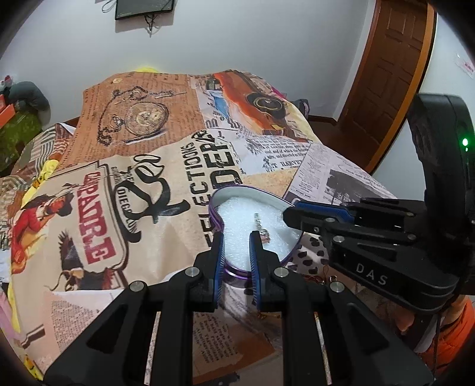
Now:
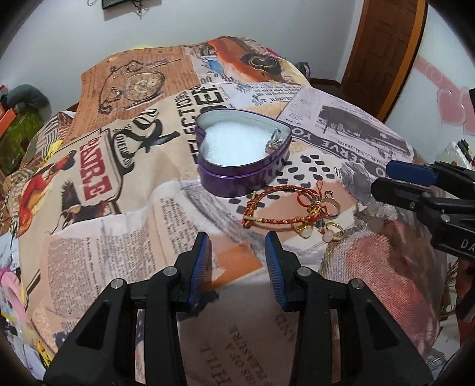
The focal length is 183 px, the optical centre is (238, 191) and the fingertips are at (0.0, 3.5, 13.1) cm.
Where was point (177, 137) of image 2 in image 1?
[187, 210]
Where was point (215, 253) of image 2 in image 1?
[234, 341]
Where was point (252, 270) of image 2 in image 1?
[266, 355]
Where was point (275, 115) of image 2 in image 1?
[286, 186]
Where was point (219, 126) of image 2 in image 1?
[234, 206]
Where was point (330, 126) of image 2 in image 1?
[337, 197]
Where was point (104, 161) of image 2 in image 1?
[105, 219]
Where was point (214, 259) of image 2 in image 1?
[234, 347]
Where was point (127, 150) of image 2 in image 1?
[130, 208]
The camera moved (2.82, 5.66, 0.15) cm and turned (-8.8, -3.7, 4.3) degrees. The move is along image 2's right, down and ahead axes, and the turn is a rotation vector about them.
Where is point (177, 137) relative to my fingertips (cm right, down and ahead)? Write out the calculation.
Match in image 1: (187, 210)
Lens distortion: too large to triangulate
Depth ≈ 19.9 cm
Right of the camera ≈ -7.2 cm
Down from the camera ≈ -6.4 cm
From the fingertips = (right, down, depth) - fingertips = (-7.2, -6.4, 19.9) - (0.0, 3.5, 13.1) = (-7.2, -9.9, 6.8) cm
If I closed now, would that point be between the fingertips? no
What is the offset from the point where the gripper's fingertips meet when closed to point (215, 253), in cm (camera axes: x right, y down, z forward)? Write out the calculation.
Match in image 1: (234, 341)
Lens distortion: too large to triangulate
Depth ≈ 12.1 cm
Right of the camera ≈ -1.6 cm
Down from the camera ≈ 4.3 cm
From the fingertips = (right, down, depth) - fingertips = (-1.6, 4.3, 12.1) - (0.0, 3.5, 13.1) = (-1.6, 0.8, -1.0) cm
If I closed now, would that point be between the fingertips? yes
